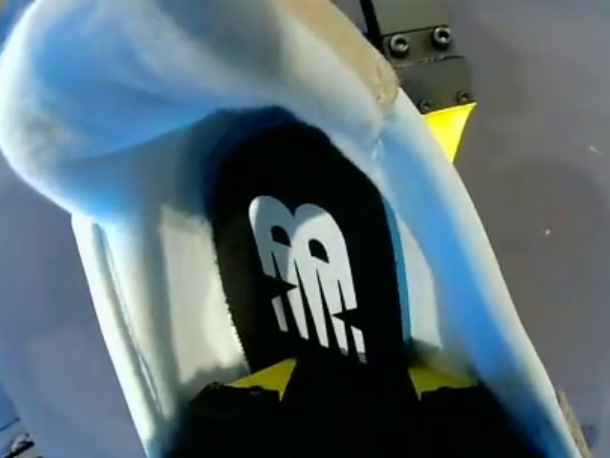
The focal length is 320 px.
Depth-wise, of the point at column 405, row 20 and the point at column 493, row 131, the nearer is the point at column 405, row 20.
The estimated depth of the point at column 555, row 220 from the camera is 11.5 centimeters.
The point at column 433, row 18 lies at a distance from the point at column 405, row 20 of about 0.7 centimeters.
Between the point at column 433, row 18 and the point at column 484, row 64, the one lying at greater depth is the point at column 484, row 64.
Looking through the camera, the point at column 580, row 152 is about 11.0 centimeters away.
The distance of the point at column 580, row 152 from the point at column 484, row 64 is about 6.7 centimeters.
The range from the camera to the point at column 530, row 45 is 11.2 centimeters.
